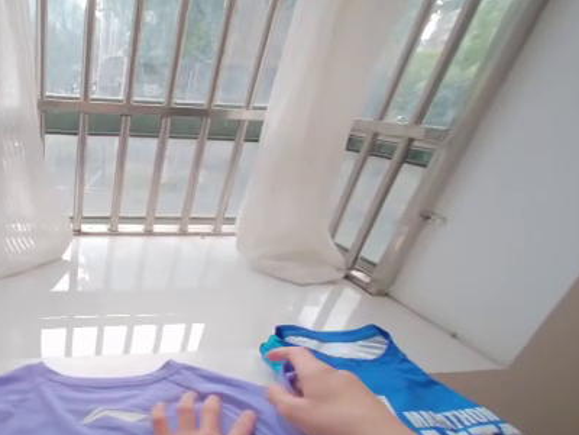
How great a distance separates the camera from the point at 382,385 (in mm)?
535

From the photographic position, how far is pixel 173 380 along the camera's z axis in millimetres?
510

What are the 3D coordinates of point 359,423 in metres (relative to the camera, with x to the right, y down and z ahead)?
(0.045, 0.185, 0.333)

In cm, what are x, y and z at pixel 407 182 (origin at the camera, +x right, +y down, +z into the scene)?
(22.2, -9.2, 114.3)

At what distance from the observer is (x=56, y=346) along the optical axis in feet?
4.22

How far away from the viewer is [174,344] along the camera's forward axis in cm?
148.6

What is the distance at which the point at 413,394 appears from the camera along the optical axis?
54.1 centimetres

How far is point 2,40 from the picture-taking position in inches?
30.81

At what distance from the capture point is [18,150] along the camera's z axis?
86.1 cm

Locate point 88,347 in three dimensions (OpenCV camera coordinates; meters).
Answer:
(-0.629, 0.562, 1.326)

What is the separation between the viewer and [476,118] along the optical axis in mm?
955

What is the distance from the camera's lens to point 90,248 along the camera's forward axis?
1.15 m
